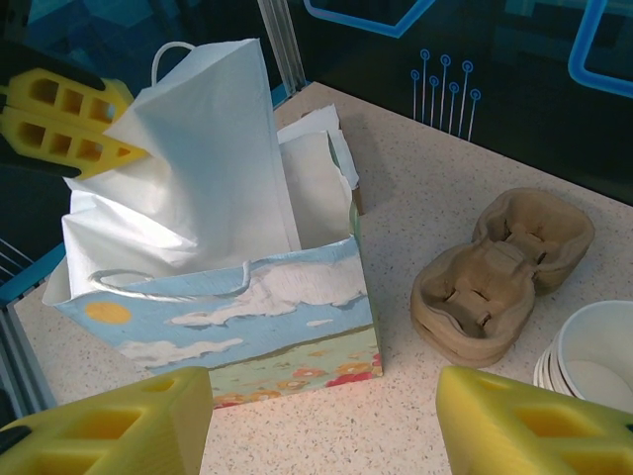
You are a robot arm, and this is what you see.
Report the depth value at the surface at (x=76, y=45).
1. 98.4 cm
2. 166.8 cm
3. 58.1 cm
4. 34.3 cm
3.
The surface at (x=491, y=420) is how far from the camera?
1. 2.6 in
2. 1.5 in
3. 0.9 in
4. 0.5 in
1.
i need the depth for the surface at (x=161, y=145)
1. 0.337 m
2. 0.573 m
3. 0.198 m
3.
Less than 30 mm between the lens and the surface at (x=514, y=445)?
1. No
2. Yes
1.
